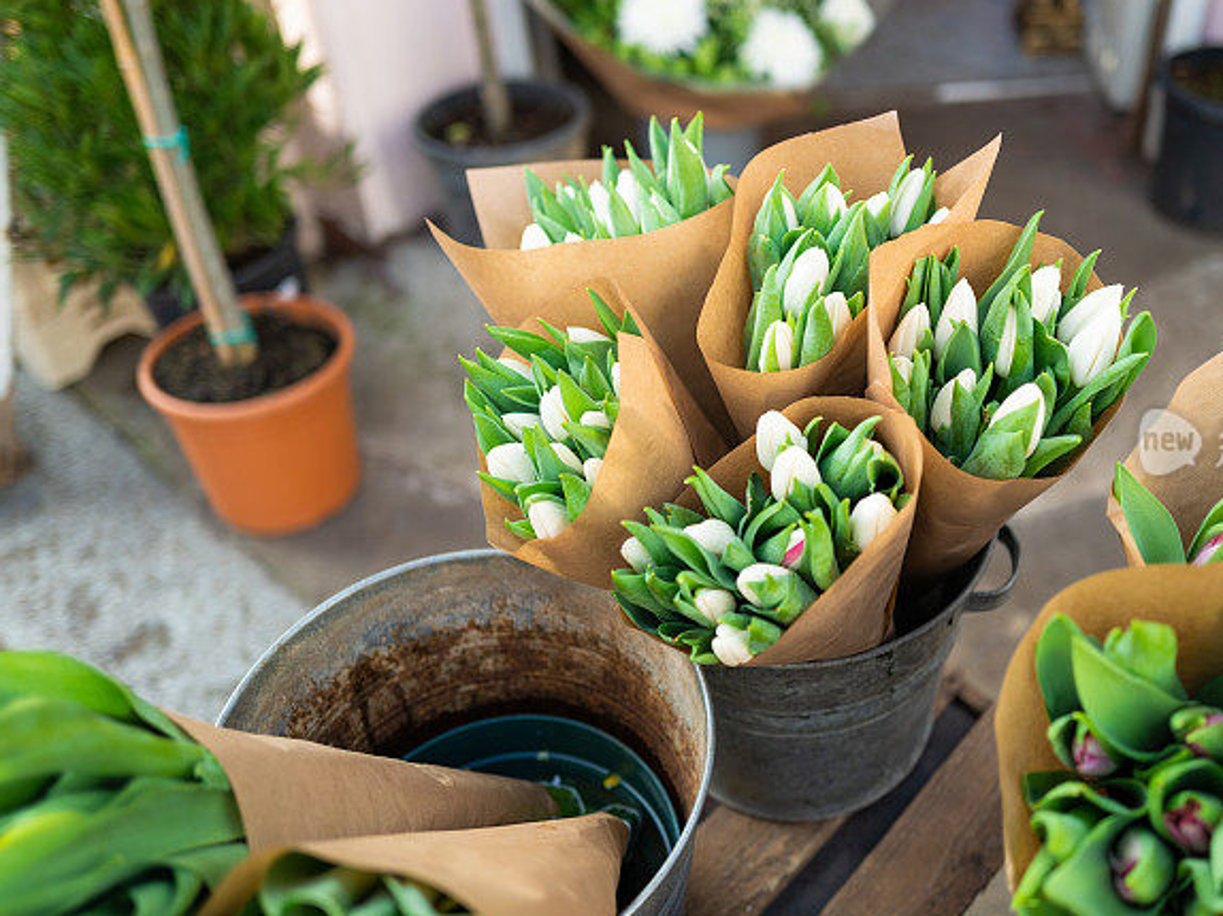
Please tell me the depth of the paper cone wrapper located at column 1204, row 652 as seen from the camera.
around 1.8 feet
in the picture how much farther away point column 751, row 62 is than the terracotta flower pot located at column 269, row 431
around 1.2 feet
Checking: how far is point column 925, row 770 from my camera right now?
around 2.8 feet
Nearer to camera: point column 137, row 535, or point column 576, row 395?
point column 576, row 395
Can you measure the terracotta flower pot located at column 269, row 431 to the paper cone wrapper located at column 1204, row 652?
around 4.2 feet
